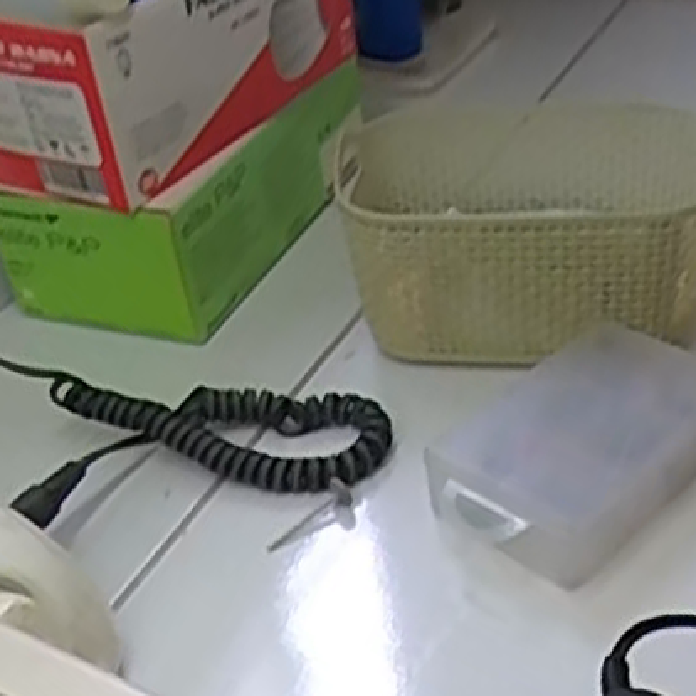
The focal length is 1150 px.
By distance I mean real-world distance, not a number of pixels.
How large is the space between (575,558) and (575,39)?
84.2 cm

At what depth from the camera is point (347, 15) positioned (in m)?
0.627

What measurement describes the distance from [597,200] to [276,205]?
0.169 m

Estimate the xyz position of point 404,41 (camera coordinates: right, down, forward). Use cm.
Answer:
(4.2, -22.8, 86.2)

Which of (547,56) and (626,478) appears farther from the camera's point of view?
(547,56)

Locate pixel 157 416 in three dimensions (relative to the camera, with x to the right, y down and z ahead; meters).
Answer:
(-0.081, 0.029, 0.493)

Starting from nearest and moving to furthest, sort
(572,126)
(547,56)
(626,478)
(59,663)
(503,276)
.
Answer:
(59,663) < (626,478) < (503,276) < (572,126) < (547,56)

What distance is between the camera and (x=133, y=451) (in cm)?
48.8

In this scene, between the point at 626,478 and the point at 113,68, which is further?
the point at 113,68

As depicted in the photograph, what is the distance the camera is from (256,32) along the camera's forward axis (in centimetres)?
56.7

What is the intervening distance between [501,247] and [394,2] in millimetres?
415

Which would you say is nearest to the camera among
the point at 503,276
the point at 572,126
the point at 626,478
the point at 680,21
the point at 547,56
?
the point at 626,478

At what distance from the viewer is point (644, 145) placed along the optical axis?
560 mm

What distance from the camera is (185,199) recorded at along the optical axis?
0.540 metres

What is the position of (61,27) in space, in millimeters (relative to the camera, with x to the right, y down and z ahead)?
(-121, -136, 494)

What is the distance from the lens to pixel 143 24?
1.655ft

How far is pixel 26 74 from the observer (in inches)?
20.07

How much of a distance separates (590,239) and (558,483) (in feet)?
0.358

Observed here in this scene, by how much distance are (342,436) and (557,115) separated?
201 millimetres

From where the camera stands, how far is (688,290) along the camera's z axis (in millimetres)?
500

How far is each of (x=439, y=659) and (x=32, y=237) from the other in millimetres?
291

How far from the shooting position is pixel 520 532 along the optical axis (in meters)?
0.411

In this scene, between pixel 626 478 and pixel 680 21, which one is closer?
pixel 626 478
